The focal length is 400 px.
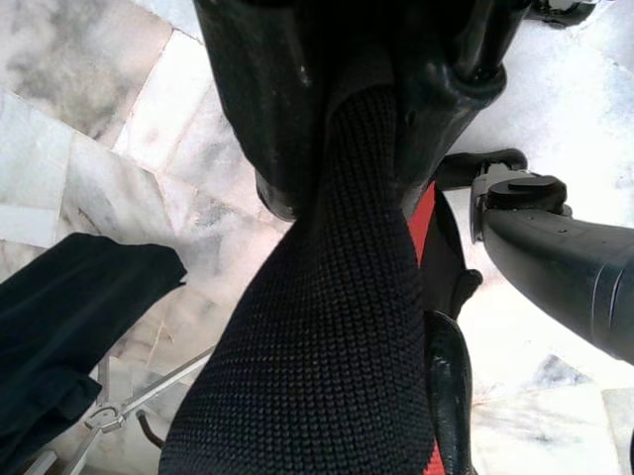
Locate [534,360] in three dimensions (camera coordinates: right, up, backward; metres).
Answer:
(0.418, -0.254, -0.779)

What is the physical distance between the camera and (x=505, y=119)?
2.193 feet

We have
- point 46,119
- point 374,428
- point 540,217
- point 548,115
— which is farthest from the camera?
point 46,119

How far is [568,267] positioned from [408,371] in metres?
0.260

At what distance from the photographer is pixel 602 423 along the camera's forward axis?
0.773m

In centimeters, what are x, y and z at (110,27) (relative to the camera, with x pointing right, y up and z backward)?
(-42.1, 40.9, -80.8)

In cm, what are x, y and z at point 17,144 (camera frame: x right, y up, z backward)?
(-70.9, 20.0, -94.1)

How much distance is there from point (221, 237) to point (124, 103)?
37.4 centimetres

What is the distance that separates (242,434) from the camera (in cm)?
6.0

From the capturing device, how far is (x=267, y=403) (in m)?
0.058

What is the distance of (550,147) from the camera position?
0.684 metres

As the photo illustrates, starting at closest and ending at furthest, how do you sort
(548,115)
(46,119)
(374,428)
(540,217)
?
(374,428) < (540,217) < (548,115) < (46,119)

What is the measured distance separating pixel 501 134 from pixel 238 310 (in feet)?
2.327

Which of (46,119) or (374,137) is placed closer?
(374,137)

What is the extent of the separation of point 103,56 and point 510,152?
81.8 cm

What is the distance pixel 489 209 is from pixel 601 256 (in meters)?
0.155

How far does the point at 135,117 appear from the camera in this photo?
0.890 metres

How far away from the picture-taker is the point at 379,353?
55mm

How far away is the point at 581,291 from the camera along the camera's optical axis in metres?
0.252

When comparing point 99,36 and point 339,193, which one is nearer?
point 339,193

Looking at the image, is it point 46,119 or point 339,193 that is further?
point 46,119

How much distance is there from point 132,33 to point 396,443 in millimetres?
949

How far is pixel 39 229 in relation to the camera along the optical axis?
1.053 metres
